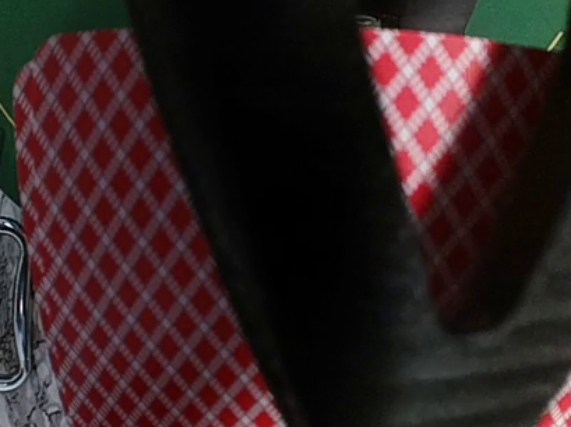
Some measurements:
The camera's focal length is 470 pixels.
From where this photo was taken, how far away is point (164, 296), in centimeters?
4.3 centimeters from the camera.
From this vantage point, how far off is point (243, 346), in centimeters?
4.4 centimeters from the camera.
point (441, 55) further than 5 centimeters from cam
No.
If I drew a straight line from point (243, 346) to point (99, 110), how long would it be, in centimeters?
2.6 centimeters
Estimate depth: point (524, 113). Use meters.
Maybe 0.036 meters.
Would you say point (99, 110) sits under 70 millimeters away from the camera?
Yes.
